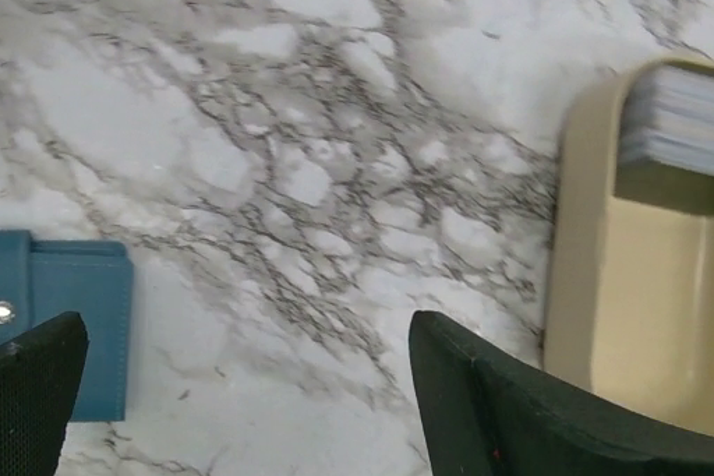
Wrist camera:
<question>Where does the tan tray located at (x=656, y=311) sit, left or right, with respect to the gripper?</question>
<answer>Right</answer>
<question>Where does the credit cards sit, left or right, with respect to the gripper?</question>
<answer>Right</answer>
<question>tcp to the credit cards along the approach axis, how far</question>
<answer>0.132 m</answer>
